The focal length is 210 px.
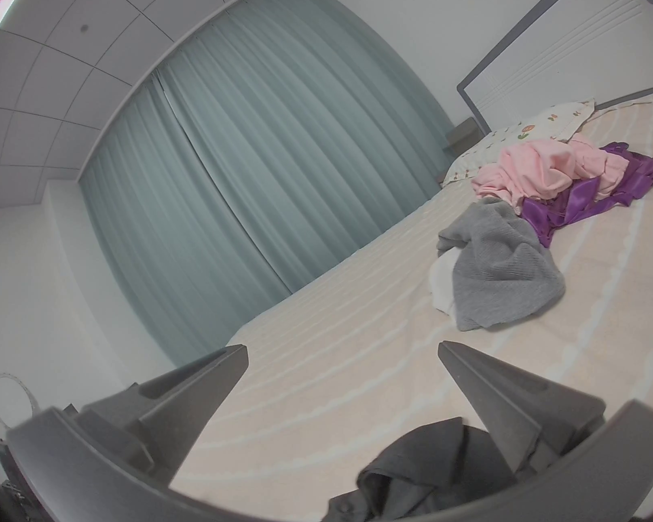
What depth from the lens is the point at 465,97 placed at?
0.862 metres

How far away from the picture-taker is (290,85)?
1199 millimetres

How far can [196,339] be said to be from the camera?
1.746 m

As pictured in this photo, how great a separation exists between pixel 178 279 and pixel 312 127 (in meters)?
1.644

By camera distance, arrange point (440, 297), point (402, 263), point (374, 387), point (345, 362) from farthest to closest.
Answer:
point (402, 263), point (345, 362), point (440, 297), point (374, 387)

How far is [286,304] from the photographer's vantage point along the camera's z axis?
105.9 centimetres

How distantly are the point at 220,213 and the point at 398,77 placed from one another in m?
1.677

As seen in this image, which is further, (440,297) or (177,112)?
(177,112)

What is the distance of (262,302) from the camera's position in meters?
1.577

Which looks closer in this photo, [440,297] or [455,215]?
[440,297]

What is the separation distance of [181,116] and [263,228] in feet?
4.005

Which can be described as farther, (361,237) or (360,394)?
(361,237)

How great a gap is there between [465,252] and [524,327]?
126mm

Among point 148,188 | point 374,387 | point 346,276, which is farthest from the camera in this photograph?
point 148,188

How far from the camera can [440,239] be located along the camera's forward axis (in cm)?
36.4

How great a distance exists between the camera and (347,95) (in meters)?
1.196

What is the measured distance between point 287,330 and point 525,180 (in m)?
0.725

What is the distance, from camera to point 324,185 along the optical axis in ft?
4.440

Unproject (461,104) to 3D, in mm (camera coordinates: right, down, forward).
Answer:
(858, -990, 959)

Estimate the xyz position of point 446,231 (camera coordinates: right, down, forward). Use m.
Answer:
(0.212, -0.050, 0.332)

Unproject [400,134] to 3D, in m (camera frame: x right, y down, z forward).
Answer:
(0.513, -0.879, 1.253)

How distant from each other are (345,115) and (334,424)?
1569 mm

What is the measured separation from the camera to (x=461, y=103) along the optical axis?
96.0cm
